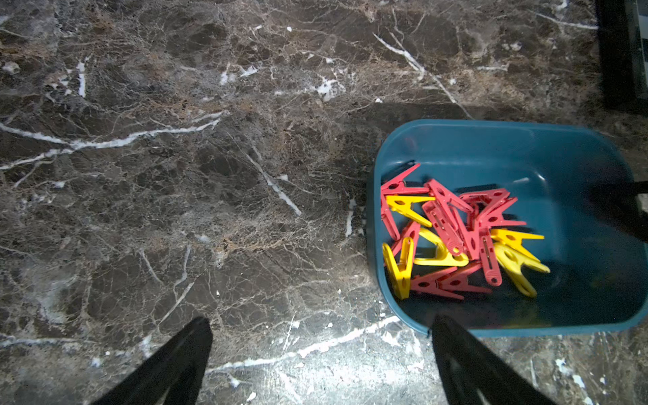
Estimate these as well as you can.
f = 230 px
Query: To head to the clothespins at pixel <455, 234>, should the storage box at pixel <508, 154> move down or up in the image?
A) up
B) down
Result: B
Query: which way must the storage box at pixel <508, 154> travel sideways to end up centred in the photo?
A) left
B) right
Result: A
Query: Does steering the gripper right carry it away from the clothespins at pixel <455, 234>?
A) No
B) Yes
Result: A
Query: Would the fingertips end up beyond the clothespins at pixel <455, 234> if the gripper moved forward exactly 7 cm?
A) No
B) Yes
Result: A
